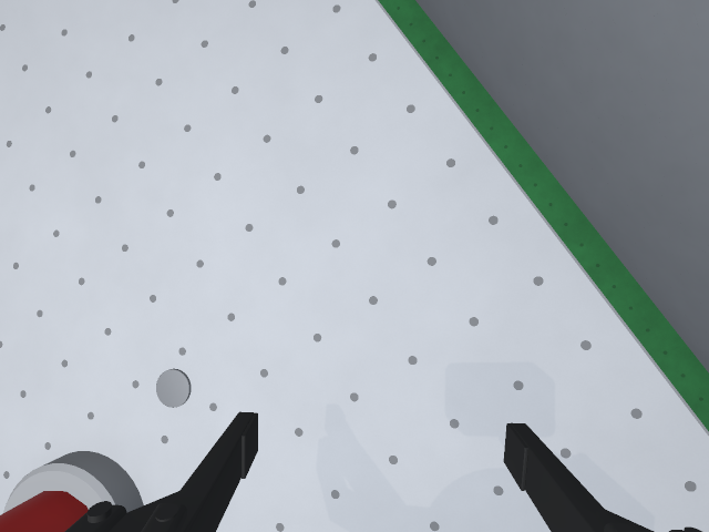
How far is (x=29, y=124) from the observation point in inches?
10.36

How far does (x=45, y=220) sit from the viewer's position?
25.6 centimetres

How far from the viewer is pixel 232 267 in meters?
0.23

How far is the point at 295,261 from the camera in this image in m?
0.22

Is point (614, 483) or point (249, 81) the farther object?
point (249, 81)

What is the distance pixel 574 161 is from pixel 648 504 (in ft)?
2.04

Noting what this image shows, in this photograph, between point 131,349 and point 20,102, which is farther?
point 20,102

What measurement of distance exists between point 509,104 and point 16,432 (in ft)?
2.81

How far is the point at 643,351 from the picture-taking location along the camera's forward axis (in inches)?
7.26

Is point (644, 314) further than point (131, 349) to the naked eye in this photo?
Yes

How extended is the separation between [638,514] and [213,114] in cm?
32.4

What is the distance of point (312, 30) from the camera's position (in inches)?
8.90

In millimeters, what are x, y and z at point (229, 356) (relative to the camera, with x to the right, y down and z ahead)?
(-77, 56, 226)

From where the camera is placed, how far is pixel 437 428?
201mm

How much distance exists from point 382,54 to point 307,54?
4.7cm

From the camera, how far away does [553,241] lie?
7.67 inches

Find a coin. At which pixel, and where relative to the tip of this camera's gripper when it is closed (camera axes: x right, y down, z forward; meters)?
(173, 388), offset (-0.123, 0.015, 0.098)

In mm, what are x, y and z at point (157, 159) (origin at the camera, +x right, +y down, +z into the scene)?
(-130, -70, 242)
